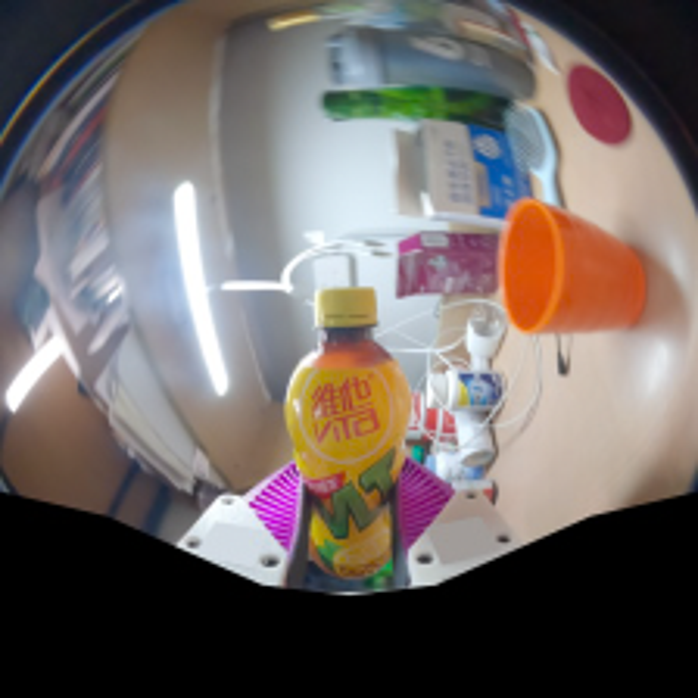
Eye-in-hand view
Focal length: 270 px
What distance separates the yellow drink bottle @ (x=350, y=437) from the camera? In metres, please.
About 0.087 metres.
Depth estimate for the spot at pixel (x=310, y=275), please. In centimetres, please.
About 58.8 centimetres.
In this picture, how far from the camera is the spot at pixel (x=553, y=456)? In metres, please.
About 0.190 metres.
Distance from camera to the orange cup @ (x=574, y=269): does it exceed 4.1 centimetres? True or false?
True.
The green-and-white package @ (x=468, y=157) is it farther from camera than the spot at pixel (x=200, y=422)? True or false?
False.
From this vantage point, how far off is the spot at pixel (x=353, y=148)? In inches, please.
About 16.9 inches.
